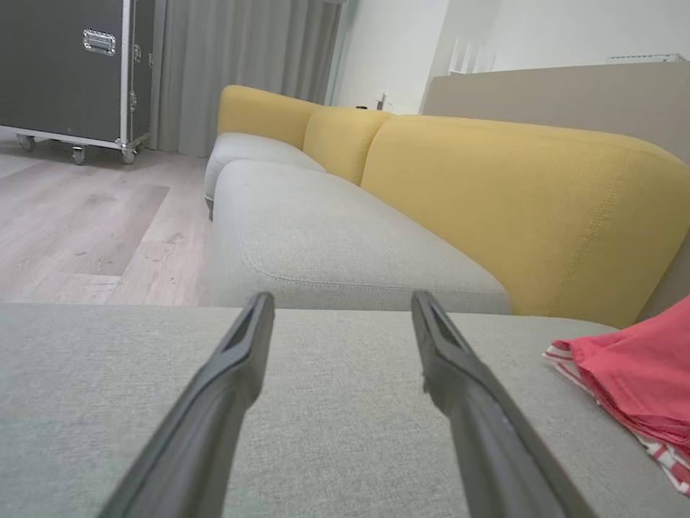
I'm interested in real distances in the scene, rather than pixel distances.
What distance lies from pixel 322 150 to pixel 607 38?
1432 mm

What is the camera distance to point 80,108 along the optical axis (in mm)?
1968

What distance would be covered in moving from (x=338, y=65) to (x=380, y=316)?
3276 mm

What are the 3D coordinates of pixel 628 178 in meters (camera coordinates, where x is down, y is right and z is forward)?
(-0.147, 0.512, 0.632)

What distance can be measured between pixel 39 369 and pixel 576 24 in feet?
6.03

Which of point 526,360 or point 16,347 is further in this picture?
point 526,360

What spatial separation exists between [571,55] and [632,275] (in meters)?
1.08

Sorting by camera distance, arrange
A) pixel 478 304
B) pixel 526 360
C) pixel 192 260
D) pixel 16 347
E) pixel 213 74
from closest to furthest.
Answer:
pixel 16 347
pixel 526 360
pixel 478 304
pixel 192 260
pixel 213 74

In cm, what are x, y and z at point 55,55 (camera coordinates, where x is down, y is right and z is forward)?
(-110.6, -156.3, 183.8)

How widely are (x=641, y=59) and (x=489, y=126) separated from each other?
445mm

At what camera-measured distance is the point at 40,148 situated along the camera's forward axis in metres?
2.23

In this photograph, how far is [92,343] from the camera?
249 mm

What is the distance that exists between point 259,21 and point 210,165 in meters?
2.10

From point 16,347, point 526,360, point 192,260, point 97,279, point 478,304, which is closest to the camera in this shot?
point 16,347

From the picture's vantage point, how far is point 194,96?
3.07m

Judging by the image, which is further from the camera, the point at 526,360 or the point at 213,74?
the point at 213,74

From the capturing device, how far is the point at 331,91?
330.6 centimetres

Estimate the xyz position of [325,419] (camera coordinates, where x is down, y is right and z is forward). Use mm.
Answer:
(104, -13, 221)

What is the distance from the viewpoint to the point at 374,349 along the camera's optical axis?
0.32 meters

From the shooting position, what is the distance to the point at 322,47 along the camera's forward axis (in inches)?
128.82

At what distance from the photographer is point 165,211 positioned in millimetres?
1658

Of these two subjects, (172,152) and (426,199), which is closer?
(426,199)

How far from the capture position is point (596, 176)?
2.149ft
